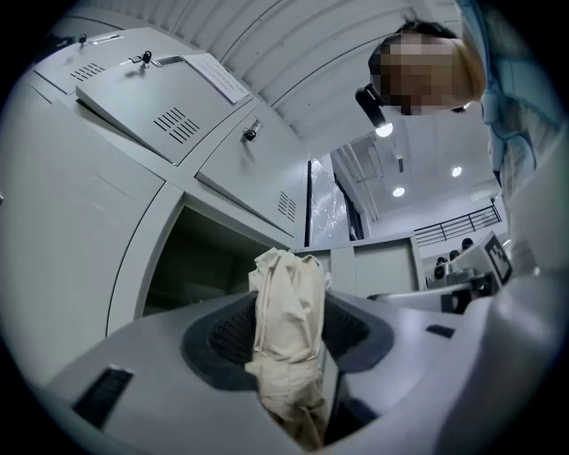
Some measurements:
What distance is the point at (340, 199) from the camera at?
I'd say 84.9 cm.

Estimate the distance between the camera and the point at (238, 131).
Roughly 25.8 cm.

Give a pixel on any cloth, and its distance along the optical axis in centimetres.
(287, 329), 5.4 cm

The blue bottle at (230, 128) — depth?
This image doesn't seem to have a blue bottle in it.

